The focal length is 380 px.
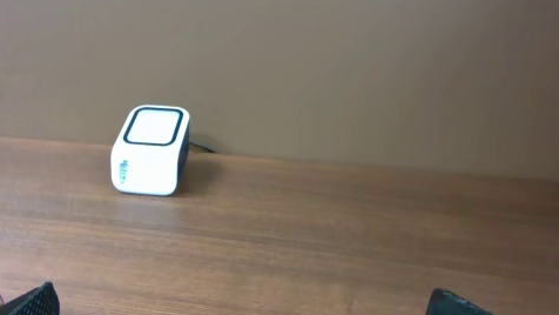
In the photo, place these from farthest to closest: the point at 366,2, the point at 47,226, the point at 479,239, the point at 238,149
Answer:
the point at 238,149 > the point at 366,2 > the point at 479,239 > the point at 47,226

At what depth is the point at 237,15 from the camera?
0.545 meters

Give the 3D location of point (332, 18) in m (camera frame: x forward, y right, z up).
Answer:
(0.545, 0.073, 0.194)

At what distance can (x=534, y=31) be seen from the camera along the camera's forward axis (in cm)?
54.9

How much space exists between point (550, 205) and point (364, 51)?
0.339 metres

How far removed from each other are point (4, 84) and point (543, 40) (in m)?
0.814

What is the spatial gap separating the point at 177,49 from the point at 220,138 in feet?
0.501

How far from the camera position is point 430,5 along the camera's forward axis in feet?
1.761

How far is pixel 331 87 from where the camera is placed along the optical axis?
1.920ft

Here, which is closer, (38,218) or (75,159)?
(38,218)

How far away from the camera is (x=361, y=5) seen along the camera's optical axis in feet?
1.765

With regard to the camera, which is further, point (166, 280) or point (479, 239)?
point (479, 239)

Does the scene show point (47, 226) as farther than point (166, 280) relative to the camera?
Yes

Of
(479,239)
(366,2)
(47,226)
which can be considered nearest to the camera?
(47,226)

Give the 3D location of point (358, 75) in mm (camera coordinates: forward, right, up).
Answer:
(578, 115, 120)

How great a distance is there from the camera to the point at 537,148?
0.619 metres

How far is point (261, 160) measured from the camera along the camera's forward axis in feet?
2.051

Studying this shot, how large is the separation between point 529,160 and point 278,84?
40.7cm

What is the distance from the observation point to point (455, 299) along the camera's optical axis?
88mm

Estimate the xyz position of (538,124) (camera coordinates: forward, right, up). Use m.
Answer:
(0.603, 0.382, 0.049)

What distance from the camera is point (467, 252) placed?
448 mm

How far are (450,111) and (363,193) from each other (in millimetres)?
187

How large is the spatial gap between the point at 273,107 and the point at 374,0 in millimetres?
204
